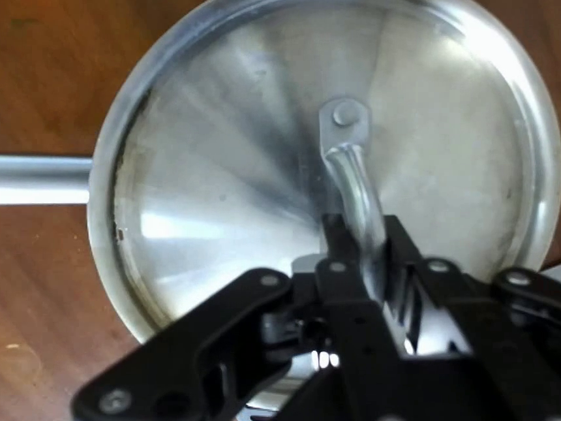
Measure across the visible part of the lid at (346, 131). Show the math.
Physical span: about 17.3 cm
Edges: (91, 176), (548, 96)
Span in the image = sqrt((548 - 91)^2 + (176 - 96)^2) = 464 px
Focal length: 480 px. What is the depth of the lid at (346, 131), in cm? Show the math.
Depth = focal length * physical span / span in the image = 480 * 17.3 / 464 = 17.9 cm
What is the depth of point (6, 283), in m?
0.32
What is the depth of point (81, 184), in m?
0.22
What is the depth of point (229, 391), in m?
0.10
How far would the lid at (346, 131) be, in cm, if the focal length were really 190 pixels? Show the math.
Depth = focal length * physical span / span in the image = 190 * 17.3 / 464 = 7.1 cm
